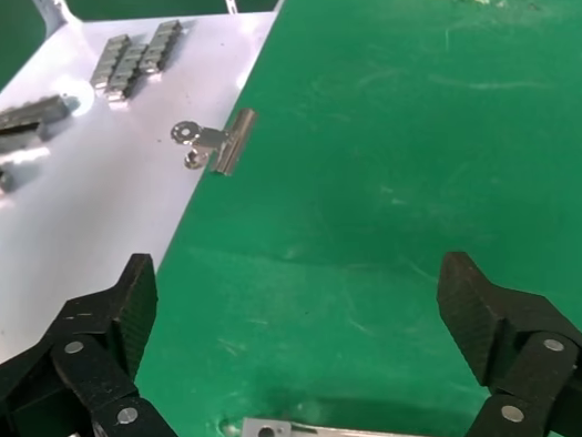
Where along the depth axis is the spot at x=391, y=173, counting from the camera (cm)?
33.6 centimetres
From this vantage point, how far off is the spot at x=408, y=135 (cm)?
35.7 centimetres
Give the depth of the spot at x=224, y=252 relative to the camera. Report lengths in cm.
31.1 centimetres
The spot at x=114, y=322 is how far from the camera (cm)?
11.9 centimetres
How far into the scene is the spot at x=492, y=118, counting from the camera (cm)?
35.7 centimetres
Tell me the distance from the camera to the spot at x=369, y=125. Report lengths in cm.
37.0 centimetres
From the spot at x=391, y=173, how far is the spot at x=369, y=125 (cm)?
5.3 centimetres
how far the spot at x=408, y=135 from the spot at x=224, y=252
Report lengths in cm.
15.8 centimetres
